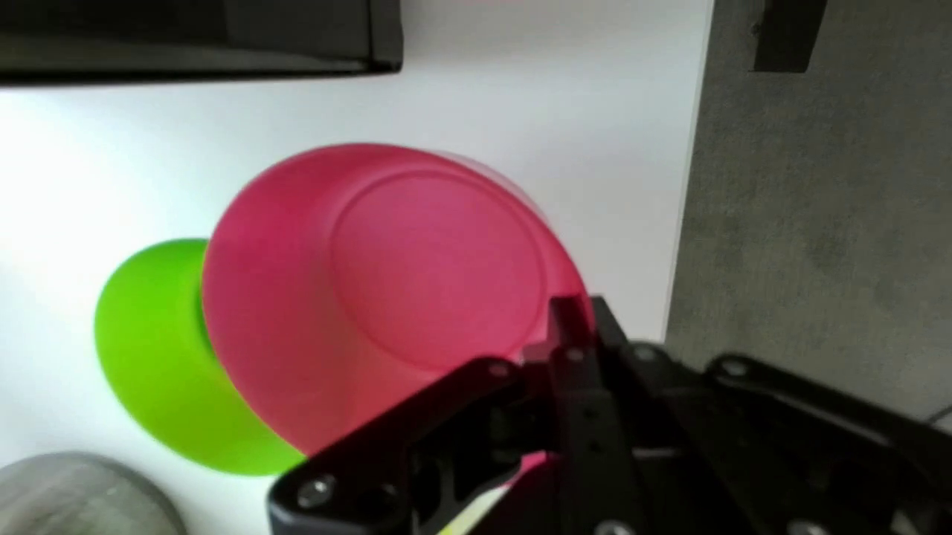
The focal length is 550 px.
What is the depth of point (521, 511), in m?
0.084
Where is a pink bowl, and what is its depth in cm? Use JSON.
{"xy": [435, 267], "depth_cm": 19.9}
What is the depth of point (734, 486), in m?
0.078
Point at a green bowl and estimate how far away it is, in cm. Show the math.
Pixel: (160, 371)
Endpoints: (132, 256), (229, 473)
Apparent size = √((229 - 132)² + (473 - 256)²) = 238 px
Real size ≈ 11.3 cm
Distance from the camera = focal length × real size / apparent size = 550 × 11.3 / 238 = 26.1 cm
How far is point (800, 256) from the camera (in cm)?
99.2
